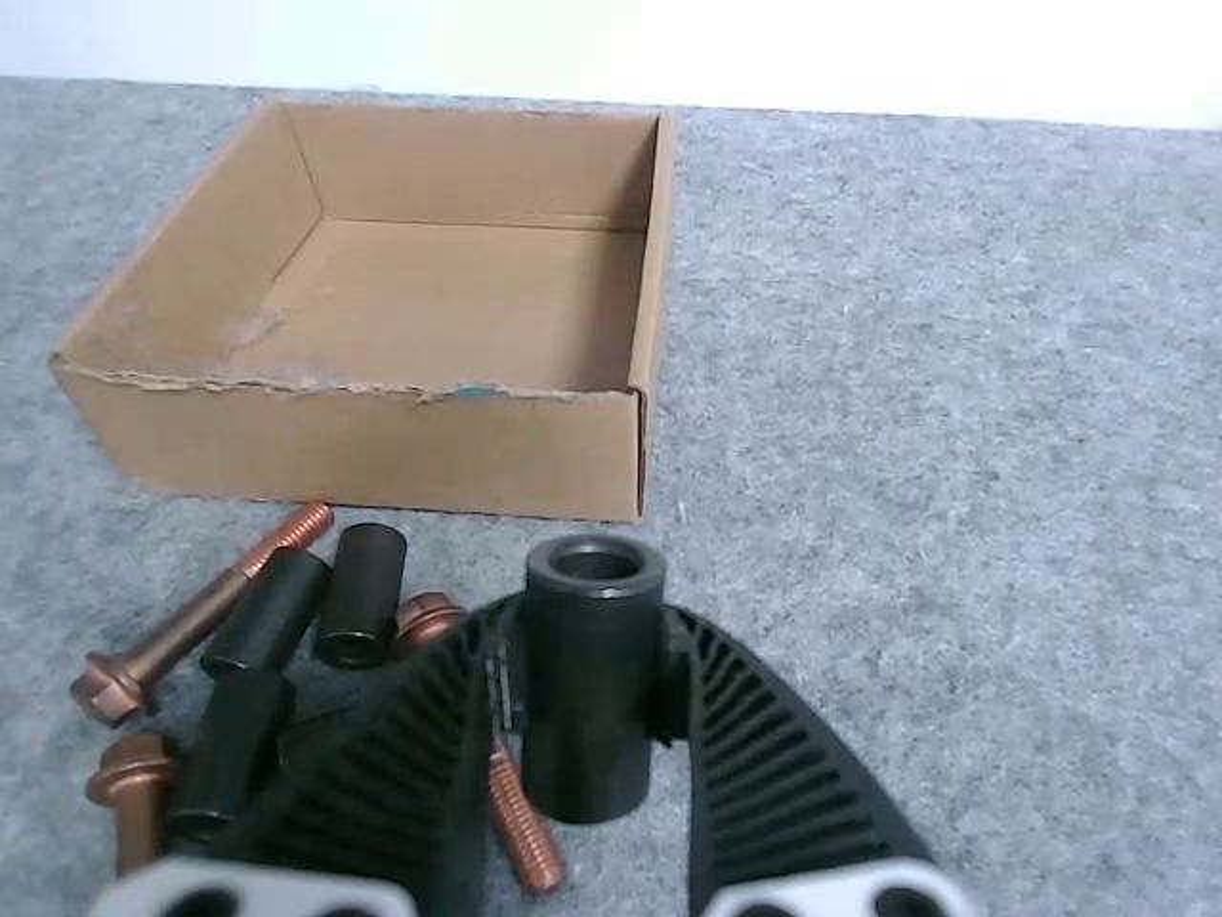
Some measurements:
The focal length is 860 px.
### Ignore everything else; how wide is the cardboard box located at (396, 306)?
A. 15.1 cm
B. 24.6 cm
A

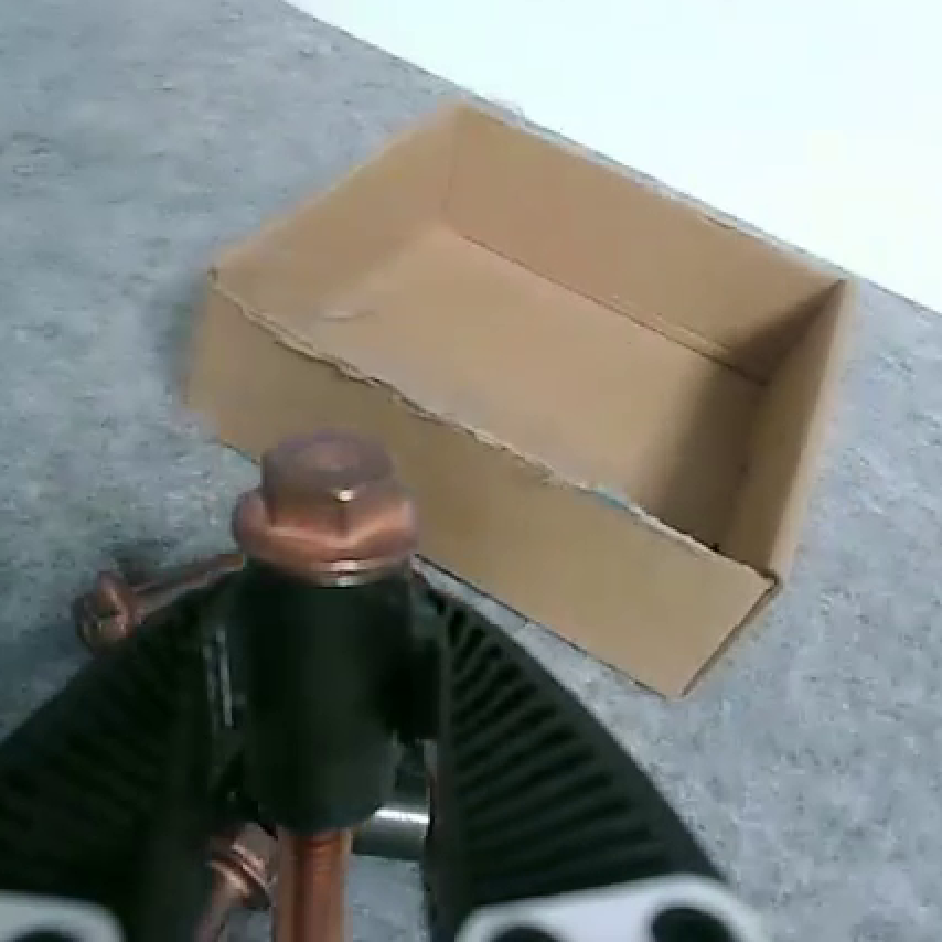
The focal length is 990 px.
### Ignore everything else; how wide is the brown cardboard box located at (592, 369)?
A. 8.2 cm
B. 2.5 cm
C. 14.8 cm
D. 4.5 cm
C

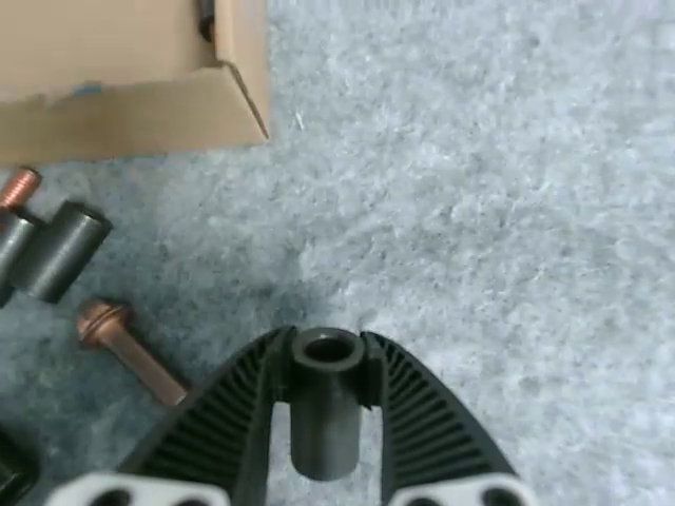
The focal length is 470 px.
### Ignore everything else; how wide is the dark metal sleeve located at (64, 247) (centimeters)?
2.0 cm

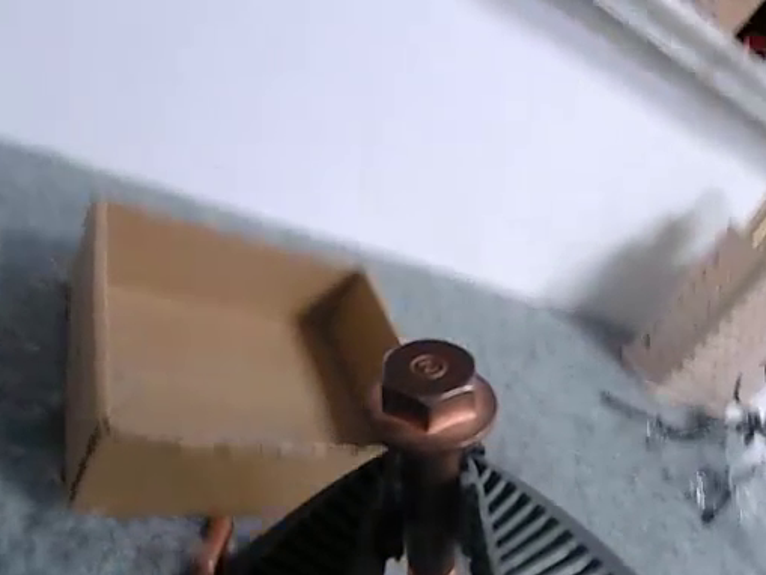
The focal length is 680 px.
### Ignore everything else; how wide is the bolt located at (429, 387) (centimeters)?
1.6 cm

